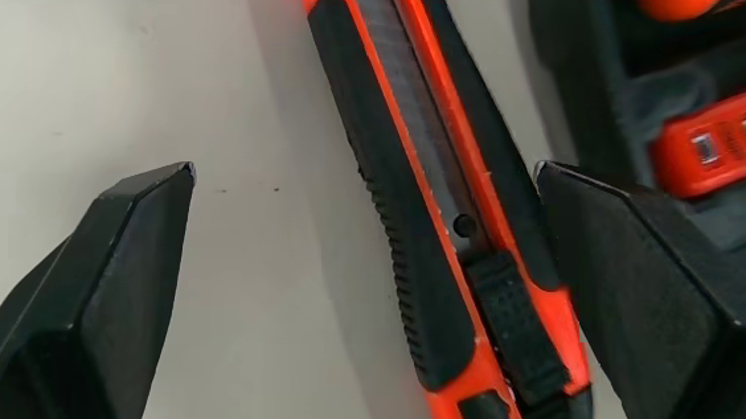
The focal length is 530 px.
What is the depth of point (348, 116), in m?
0.121
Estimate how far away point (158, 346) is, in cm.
8.2
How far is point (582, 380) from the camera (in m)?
0.117
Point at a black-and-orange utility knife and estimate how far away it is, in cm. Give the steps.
Position in the image: (488, 317)
Edges: (360, 165), (502, 121)
Apparent span = sqrt((502 - 360)**2 + (165 - 121)**2) = 149 px
Physical span ~ 3.4 cm
Depth = focal length * physical span / apparent span = 530 * 3.4 / 149 = 12.1 cm
